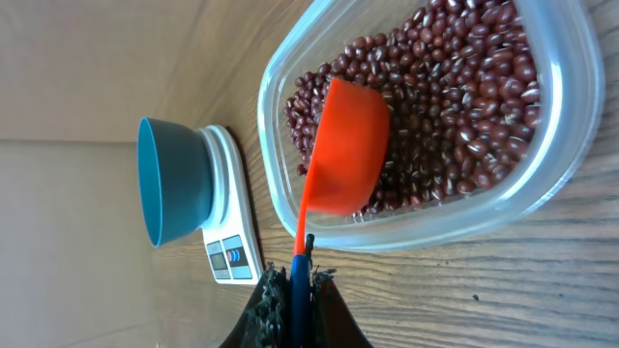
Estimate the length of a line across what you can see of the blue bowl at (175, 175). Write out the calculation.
Actual size: about 13.7 cm
Opposite edges: (170, 122), (180, 236)
Size in the image = sqrt((180 - 170)^2 + (236 - 122)^2) = 114 px
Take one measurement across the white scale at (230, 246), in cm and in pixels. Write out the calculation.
Actual size: about 20.8 cm
Opposite edges: (208, 127), (238, 283)
Size in the image = sqrt((238 - 208)^2 + (283 - 127)^2) = 159 px
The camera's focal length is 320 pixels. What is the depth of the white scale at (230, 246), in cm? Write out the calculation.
Depth = focal length * actual size / size in the image = 320 * 20.8 / 159 = 41.9 cm
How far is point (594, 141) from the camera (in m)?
0.128
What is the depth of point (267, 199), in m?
0.361
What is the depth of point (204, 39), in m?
0.506
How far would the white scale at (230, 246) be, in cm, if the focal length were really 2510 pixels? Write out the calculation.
Depth = focal length * actual size / size in the image = 2510 * 20.8 / 159 = 328.4 cm
